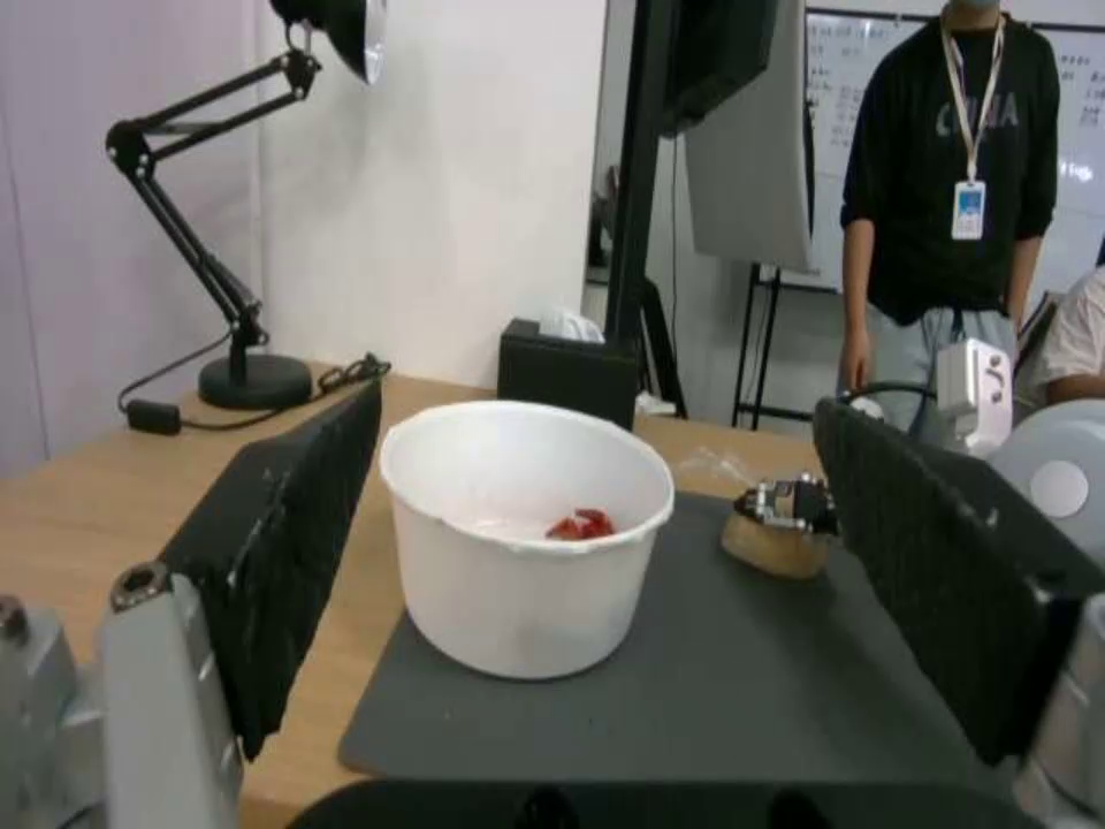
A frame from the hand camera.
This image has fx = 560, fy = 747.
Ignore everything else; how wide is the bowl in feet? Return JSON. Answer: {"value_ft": 0.6}
